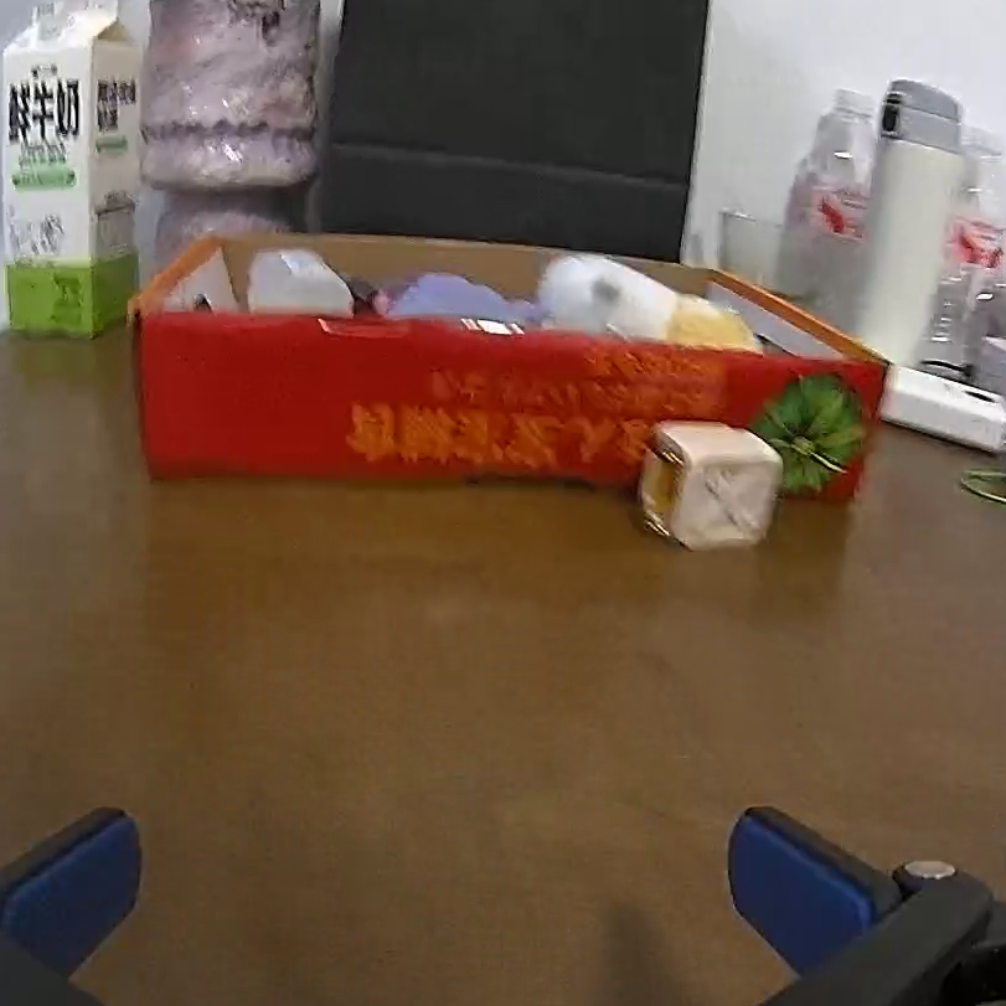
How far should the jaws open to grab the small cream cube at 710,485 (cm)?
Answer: 5.6 centimetres
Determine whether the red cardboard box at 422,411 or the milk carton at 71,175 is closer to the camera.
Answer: the red cardboard box
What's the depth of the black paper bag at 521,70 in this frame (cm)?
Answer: 55.4 centimetres
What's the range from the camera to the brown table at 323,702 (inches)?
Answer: 9.8 inches
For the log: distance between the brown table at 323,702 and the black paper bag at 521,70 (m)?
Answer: 0.494 metres
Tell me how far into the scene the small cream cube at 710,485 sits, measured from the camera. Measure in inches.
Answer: 13.4 inches
